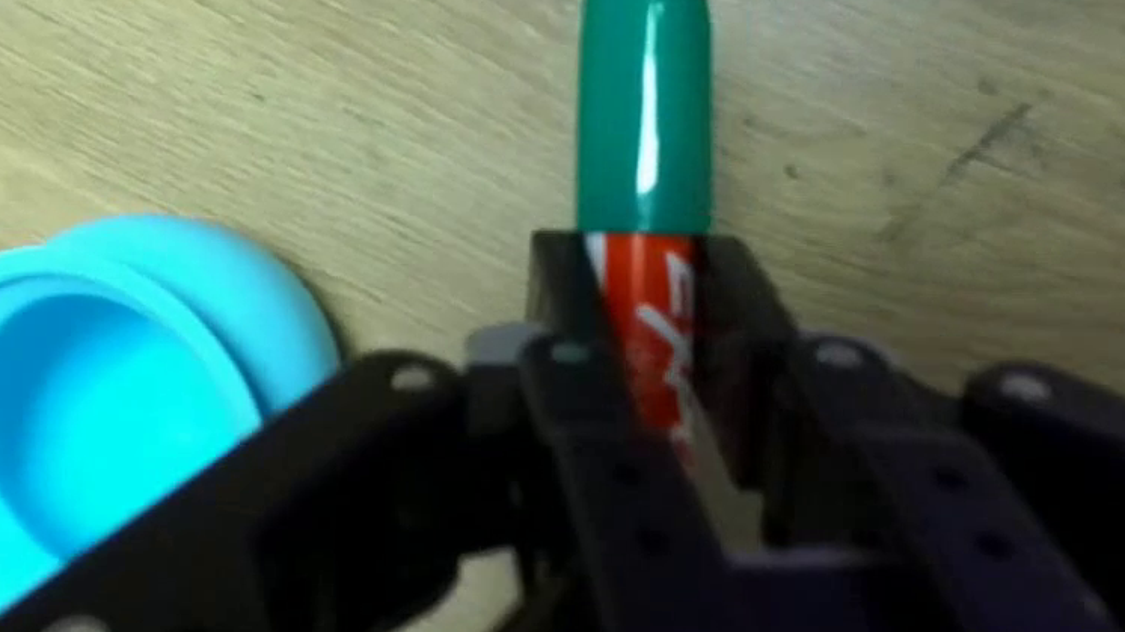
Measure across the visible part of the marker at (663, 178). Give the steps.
Actual size ≈ 2.0 cm
Endpoints: (576, 178), (711, 178)
Size in the image = 711 − 576 = 135 px
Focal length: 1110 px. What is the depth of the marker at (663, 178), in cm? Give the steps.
Depth = focal length × actual size ÷ size in the image = 1110 × 2.0 ÷ 135 = 16.4 cm
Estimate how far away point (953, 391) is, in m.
0.254
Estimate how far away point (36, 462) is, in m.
0.288
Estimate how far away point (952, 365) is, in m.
0.254
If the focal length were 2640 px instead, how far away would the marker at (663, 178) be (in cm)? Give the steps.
Depth = focal length × actual size ÷ size in the image = 2640 × 2.0 ÷ 135 = 39.1 cm
